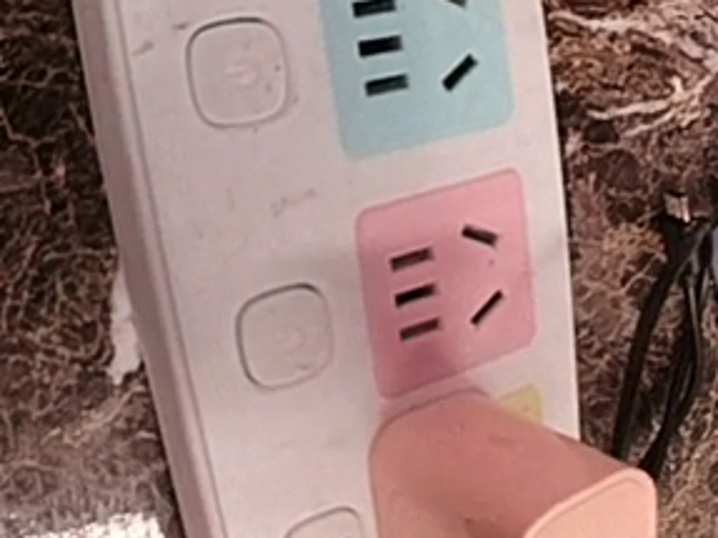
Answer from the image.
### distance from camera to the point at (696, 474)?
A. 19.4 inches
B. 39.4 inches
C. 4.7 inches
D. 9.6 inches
D

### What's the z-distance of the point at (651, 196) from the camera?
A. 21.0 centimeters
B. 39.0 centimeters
A

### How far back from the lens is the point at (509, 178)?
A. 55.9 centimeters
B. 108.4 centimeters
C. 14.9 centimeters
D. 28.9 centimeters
C

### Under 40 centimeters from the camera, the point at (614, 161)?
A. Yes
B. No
A

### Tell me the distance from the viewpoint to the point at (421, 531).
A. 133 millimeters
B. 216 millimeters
A

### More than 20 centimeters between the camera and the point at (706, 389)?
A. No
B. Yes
B

